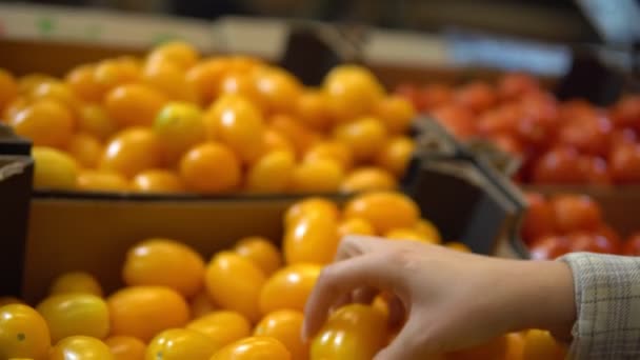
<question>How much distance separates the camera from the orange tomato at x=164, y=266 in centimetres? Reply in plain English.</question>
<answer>The depth of the orange tomato at x=164, y=266 is 84.4 cm.</answer>
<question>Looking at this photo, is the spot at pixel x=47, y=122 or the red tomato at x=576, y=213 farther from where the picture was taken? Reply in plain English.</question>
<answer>Comparing the spot at pixel x=47, y=122 with the red tomato at x=576, y=213, the object at greater depth is the red tomato at x=576, y=213.</answer>
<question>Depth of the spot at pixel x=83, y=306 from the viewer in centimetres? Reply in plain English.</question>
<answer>From the viewpoint of this photo, the spot at pixel x=83, y=306 is 75.8 cm away.</answer>
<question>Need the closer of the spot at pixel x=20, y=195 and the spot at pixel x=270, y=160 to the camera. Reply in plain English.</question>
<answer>Of the spot at pixel x=20, y=195 and the spot at pixel x=270, y=160, nearest the camera position is the spot at pixel x=20, y=195.</answer>
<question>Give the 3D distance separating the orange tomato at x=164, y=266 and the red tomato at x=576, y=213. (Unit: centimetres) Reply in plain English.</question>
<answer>As the crow flies, the orange tomato at x=164, y=266 to the red tomato at x=576, y=213 is 43.9 cm.</answer>
